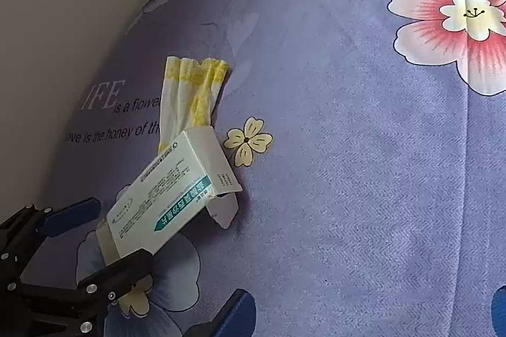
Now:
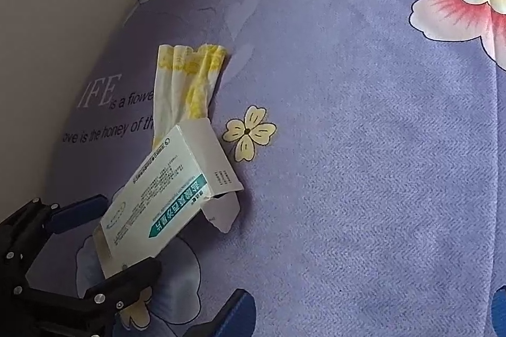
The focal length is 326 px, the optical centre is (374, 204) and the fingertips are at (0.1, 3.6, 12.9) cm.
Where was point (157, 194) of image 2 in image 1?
[164, 192]
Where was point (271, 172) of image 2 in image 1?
[266, 176]
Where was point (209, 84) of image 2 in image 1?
[212, 95]
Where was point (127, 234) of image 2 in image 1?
[133, 228]
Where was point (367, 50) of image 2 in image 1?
[354, 71]
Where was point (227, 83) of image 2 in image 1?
[227, 96]
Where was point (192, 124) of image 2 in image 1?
[197, 131]
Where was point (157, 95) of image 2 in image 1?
[164, 103]
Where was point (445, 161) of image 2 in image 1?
[419, 171]
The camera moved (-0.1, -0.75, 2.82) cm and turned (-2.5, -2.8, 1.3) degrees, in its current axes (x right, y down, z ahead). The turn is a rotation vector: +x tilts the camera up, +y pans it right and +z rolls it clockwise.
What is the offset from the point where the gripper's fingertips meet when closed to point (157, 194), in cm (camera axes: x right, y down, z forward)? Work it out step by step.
In image 1: (164, 192)
Lens distortion: noticeable, but triangulation still works here
Corrected for the turn = (164, 192) rotated by (2.5, 2.8, -1.3) degrees = (185, 183)
Parallax in x = 185 − 157 = 28 px
Pixels from centre = 185 − 374 = -189 px
Depth = (focal length × move right − pixels from centre × move ahead) / parallax = (326 × (-0.1) − (-189) × 2.82) / 28 = (-32.6 − (-532.98)) / 28 = 500.38 / 28 = 17.9 cm
Right of the camera ≈ -14.2 cm
Down from the camera ≈ -0.6 cm
Offset = (right, down, depth) − fingertips = (-14.2, -0.6, 17.9) − (0.1, 3.6, 12.9) = (-14.3, -4.2, 5.0) cm
Between the fingers? no
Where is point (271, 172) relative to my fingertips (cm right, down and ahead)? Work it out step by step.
In image 1: (266, 176)
Lens distortion: small
Corrected for the turn = (266, 176) rotated by (2.5, 2.8, -1.3) degrees = (282, 164)
Parallax in x = 282 − 271 = 11 px
Pixels from centre = 282 − 374 = -92 px
Depth = (focal length × move right − pixels from centre × move ahead) / parallax = (326 × (-0.1) − (-92) × 2.82) / 11 = (-32.6 − (-259.44)) / 11 = 226.84 / 11 = 20.6 cm
Right of the camera ≈ -6.7 cm
Down from the camera ≈ -2.1 cm
Offset = (right, down, depth) − fingertips = (-6.7, -2.1, 20.6) − (0.1, 3.6, 12.9) = (-6.8, -5.7, 7.7) cm
Between the fingers? no
